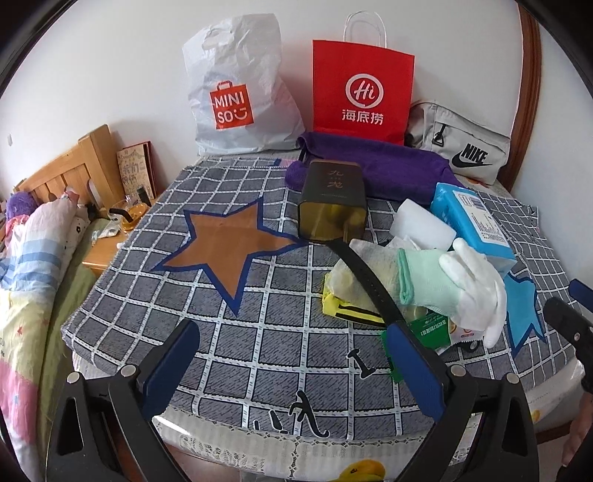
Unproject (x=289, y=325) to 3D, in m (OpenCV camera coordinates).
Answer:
(-0.003, 0.064, 0.211)

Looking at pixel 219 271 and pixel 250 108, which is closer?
pixel 219 271

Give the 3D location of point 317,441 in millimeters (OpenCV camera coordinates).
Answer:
(20, 148, 139)

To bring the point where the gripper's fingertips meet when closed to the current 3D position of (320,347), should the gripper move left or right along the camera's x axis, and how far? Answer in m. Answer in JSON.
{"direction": "right", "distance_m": 0.025}

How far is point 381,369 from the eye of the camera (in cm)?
18.0

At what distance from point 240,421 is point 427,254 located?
0.222 metres

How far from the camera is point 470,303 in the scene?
15.3 cm

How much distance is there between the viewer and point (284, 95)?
15.33 inches

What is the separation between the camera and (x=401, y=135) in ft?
1.469

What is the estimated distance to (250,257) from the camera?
26.8 centimetres

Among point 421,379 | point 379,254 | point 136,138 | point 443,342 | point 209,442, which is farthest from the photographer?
point 136,138

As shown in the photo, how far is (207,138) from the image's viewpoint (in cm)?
44.7

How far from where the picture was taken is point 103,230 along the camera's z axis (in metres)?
0.583

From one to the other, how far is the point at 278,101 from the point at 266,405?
1.593 ft

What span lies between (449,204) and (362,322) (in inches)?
8.89

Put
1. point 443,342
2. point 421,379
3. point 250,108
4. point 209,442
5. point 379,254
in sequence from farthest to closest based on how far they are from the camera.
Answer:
point 250,108, point 379,254, point 443,342, point 209,442, point 421,379

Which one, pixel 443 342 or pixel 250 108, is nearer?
pixel 443 342

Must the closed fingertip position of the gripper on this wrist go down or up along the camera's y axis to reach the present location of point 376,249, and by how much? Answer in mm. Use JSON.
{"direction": "up", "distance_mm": 44}

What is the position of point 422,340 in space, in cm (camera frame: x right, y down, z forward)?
(11.6, 7.4, 17.1)

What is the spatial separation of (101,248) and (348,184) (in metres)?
0.726

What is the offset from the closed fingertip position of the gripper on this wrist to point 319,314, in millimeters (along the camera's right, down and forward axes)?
(26, 20, 87)

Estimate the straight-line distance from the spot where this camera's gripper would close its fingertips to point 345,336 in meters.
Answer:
0.095

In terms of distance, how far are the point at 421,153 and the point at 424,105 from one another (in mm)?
130

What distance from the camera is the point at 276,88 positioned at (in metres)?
0.354

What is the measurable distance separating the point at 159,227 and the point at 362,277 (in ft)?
0.957

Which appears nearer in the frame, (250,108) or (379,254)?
(379,254)

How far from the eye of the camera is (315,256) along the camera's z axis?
27.2 centimetres
